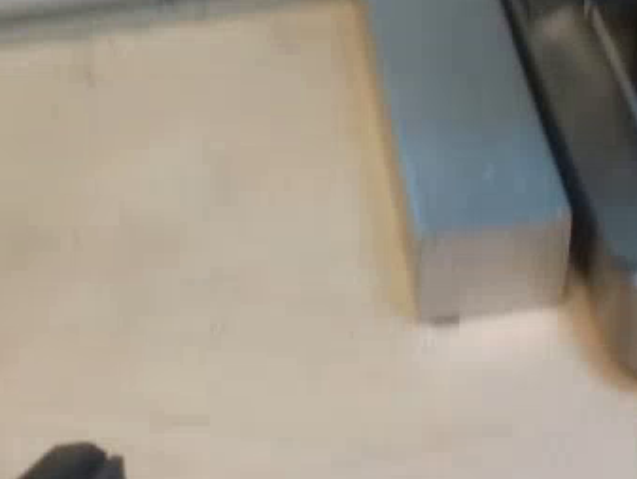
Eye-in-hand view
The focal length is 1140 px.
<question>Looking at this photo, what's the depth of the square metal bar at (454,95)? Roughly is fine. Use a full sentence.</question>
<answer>The photo places the square metal bar at (454,95) at a depth of 40 cm.</answer>
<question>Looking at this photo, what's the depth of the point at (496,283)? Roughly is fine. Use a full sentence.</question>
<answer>The photo places the point at (496,283) at a depth of 38 cm.</answer>
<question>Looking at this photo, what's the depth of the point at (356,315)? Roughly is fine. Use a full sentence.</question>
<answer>The photo places the point at (356,315) at a depth of 41 cm.</answer>
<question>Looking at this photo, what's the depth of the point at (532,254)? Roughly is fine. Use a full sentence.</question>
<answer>The photo places the point at (532,254) at a depth of 37 cm.</answer>
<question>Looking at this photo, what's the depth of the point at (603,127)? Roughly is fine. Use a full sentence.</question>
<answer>The photo places the point at (603,127) at a depth of 38 cm.</answer>
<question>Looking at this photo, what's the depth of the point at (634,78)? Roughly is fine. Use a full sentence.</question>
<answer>The photo places the point at (634,78) at a depth of 39 cm.</answer>
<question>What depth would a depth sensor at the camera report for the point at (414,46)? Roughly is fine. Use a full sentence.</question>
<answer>From the lens, the point at (414,46) is about 42 cm away.</answer>
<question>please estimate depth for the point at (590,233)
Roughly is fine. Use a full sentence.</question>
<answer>The camera's distance to the point at (590,233) comes out to 37 cm.</answer>
